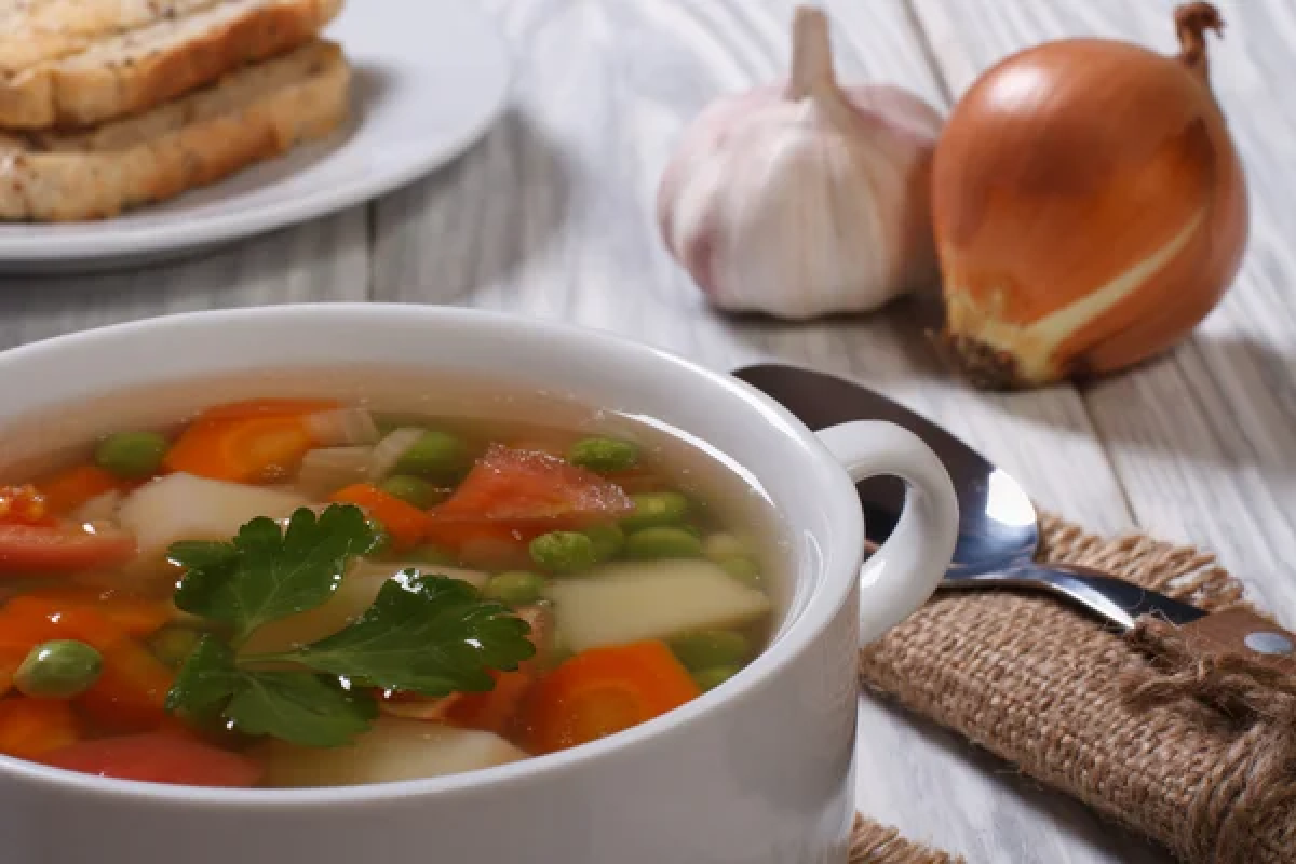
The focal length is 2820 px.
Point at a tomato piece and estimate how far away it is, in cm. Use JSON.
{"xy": [158, 761], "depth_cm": 29.8}
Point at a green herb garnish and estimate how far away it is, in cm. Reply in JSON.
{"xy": [340, 662], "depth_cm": 30.9}
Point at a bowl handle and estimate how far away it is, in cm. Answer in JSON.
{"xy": [914, 528], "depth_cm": 35.8}
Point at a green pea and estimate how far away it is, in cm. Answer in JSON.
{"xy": [59, 670], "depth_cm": 31.3}
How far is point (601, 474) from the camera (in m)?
0.37
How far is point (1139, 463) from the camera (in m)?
0.53
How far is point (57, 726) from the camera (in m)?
0.31
